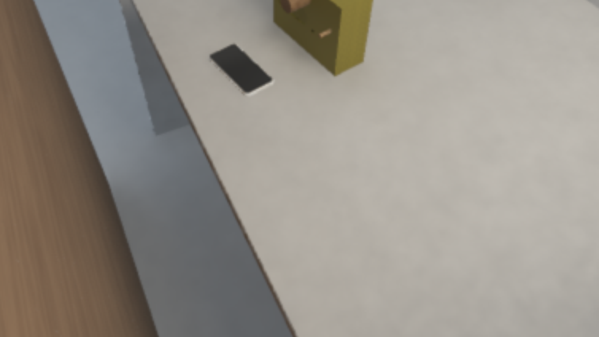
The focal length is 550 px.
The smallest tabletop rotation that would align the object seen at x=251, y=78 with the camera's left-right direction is 52 degrees.
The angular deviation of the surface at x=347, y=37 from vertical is 0 degrees.
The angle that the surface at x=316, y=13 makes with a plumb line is 0 degrees.
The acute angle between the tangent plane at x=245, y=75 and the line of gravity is 90 degrees.
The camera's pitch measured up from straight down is 38 degrees.
